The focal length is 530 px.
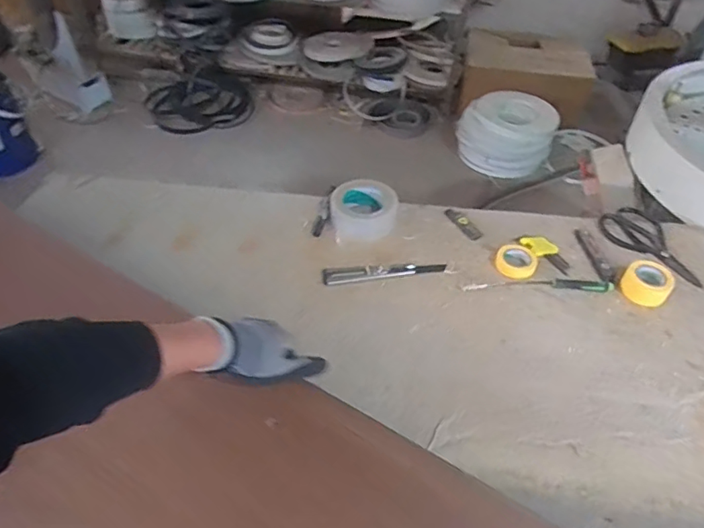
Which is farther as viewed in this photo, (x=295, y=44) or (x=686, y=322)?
(x=295, y=44)

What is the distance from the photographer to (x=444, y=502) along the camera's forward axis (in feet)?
1.924

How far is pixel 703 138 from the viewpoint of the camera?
1.085 meters

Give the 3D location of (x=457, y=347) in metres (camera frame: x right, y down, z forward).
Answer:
(0.146, 0.116, 0.738)

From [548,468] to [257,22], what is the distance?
2.395 metres

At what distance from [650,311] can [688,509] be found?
0.944ft

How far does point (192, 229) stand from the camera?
36.21 inches

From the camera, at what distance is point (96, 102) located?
237.5 centimetres

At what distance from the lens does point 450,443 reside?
0.654 meters

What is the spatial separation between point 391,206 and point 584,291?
334 millimetres

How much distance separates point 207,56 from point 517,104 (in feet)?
4.652

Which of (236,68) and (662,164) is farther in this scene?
(236,68)

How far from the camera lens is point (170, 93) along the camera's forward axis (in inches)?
96.64

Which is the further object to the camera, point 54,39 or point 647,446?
point 54,39

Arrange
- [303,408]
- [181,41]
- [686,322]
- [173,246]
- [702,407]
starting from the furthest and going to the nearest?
1. [181,41]
2. [173,246]
3. [686,322]
4. [702,407]
5. [303,408]

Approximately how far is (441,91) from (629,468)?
86.62 inches

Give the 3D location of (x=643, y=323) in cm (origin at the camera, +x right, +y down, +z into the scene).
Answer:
(42.5, 8.7, 77.8)

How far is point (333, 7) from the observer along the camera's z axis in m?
2.440

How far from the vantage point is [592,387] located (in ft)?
2.324

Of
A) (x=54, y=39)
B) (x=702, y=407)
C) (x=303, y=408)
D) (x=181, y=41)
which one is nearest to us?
(x=303, y=408)

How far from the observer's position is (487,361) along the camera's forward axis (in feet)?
2.390

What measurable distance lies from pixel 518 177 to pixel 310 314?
1.841 m

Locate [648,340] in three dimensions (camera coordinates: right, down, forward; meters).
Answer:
(0.420, 0.109, 0.755)
